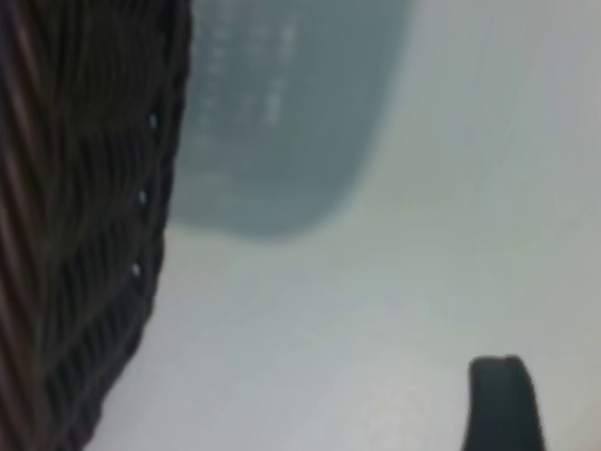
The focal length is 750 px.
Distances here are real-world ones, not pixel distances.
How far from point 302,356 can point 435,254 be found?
2.27 inches

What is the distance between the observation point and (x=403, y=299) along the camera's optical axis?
24.9 cm

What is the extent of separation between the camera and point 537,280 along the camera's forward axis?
23.8cm

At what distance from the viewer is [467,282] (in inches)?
9.57

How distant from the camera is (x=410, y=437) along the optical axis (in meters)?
0.25

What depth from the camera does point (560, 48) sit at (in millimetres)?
226

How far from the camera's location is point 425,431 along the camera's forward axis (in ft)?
0.83

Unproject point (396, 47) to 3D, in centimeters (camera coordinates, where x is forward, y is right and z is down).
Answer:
(23.9, 3.1, -5.8)

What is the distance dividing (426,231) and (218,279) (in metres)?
0.07

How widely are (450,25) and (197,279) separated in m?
0.12

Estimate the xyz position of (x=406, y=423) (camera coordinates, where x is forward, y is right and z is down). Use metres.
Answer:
(0.254, 0.035, 0.066)

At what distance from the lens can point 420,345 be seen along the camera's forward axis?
0.25m

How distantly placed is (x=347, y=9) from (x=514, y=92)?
0.199 feet

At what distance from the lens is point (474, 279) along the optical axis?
24.2cm

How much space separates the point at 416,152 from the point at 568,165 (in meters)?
0.05

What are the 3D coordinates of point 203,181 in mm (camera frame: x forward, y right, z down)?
(261, -33, -15)

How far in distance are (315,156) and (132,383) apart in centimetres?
10.4

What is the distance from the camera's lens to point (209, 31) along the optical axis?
0.834 ft
